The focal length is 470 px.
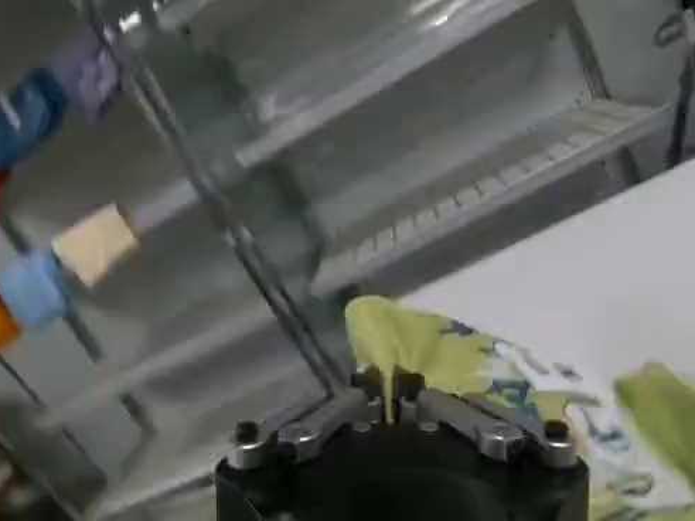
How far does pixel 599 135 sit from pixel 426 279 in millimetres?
661

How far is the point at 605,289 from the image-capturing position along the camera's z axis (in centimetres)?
46.9

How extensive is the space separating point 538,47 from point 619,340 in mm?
1149

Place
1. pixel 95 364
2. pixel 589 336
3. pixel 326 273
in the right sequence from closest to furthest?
pixel 589 336
pixel 326 273
pixel 95 364

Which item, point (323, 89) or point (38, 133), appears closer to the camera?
point (38, 133)

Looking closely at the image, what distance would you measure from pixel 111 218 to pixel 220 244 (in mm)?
412

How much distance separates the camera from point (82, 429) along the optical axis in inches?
72.07

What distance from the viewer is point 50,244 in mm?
1258

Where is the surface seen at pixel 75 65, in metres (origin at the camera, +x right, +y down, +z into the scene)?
(-0.608, -0.435, 1.056)

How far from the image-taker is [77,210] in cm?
153.4

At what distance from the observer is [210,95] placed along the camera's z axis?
4.405 feet

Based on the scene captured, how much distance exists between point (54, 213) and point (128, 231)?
0.56 metres

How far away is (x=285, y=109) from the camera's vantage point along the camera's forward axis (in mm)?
1424

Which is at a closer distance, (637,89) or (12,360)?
(637,89)

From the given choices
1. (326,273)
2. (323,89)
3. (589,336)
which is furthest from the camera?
(323,89)

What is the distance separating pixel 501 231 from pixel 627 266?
3.235ft

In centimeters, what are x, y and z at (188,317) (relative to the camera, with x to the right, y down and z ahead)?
(-51.8, 18.8, 153.5)

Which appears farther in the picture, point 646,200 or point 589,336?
point 646,200

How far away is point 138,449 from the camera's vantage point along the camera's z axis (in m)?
1.80

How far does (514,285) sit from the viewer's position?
56.8cm

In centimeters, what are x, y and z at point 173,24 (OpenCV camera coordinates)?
(-38.5, -52.1, 104.1)

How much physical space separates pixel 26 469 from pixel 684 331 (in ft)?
7.22

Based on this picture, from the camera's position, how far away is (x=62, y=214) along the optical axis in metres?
1.54
